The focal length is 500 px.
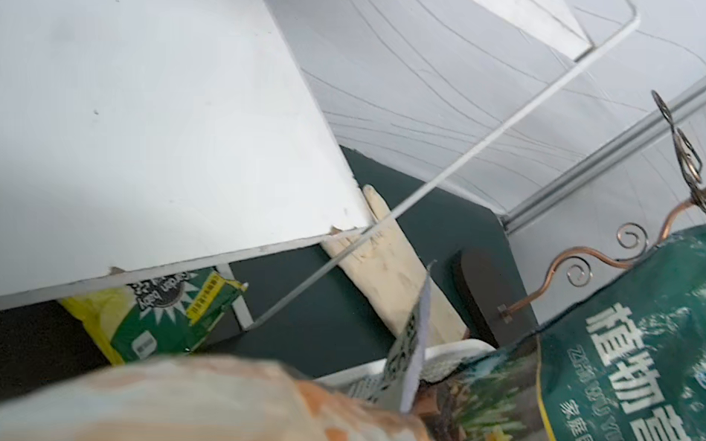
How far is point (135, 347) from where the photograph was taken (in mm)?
352

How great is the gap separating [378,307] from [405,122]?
27.4 cm

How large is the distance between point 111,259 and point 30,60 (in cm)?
9.1

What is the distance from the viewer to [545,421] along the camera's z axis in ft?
1.078

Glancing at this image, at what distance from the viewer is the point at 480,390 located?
37.4cm

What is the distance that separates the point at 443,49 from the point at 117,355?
46.5 centimetres

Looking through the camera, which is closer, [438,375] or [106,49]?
[106,49]

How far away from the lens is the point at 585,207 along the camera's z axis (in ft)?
2.776

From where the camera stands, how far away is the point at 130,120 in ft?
0.838

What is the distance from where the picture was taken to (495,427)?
1.140 ft

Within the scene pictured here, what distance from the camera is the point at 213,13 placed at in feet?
1.112

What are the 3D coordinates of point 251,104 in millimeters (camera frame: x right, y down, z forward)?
(-59, -65, 318)

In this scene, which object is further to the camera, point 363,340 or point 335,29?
point 335,29

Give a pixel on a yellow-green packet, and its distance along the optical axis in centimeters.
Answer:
(158,306), 37.0 centimeters

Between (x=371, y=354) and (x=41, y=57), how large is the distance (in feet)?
1.232

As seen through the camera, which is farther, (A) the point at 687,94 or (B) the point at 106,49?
(A) the point at 687,94

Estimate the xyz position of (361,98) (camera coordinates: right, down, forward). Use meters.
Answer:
(0.016, -0.146, 0.654)

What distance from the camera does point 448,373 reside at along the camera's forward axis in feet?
1.356
